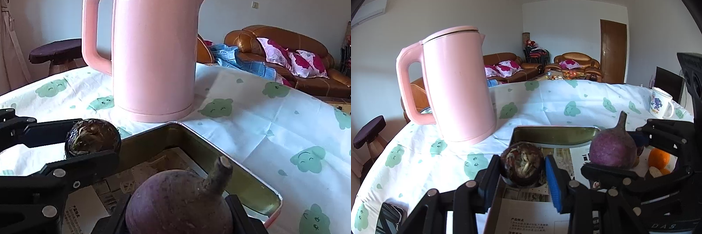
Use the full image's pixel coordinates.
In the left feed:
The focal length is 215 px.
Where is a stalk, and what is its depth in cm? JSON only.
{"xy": [217, 177], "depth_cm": 8.2}
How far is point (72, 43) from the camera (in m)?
1.673
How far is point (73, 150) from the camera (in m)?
0.137
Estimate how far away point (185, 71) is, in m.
0.305
